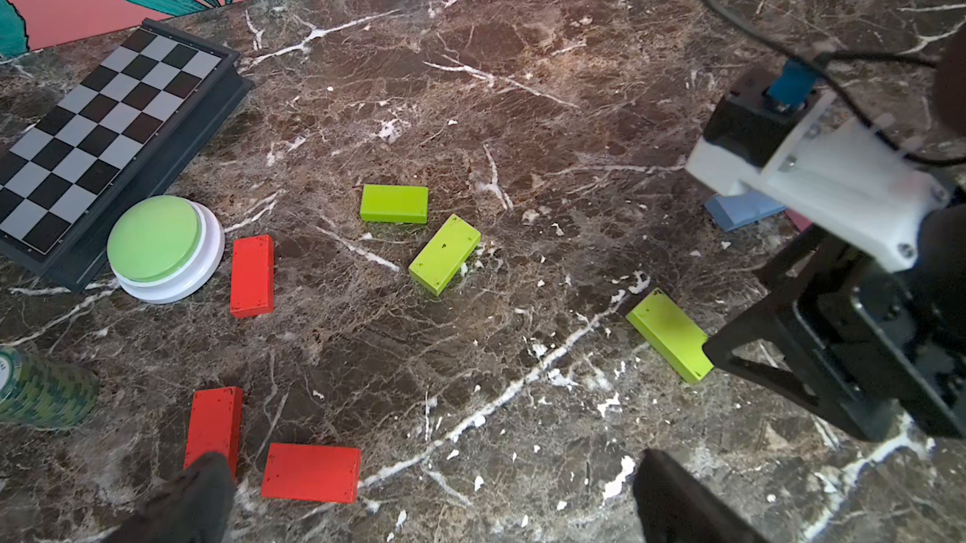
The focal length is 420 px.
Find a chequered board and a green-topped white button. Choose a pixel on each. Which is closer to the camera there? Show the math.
Chequered board: pixel (96, 144), depth ≈ 37.2 cm
Green-topped white button: pixel (161, 245), depth ≈ 33.0 cm
Depths: 33.0 < 37.2
Closer: green-topped white button
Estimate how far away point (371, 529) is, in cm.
27.2
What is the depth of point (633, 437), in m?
0.290
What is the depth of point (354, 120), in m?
0.424
